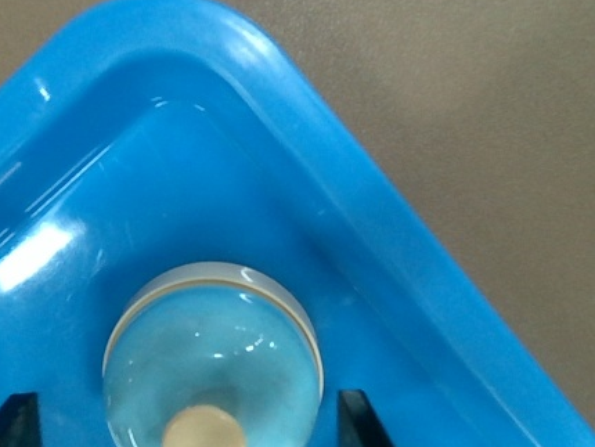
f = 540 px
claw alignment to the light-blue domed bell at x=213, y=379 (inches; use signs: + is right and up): [0.3, 0.9]
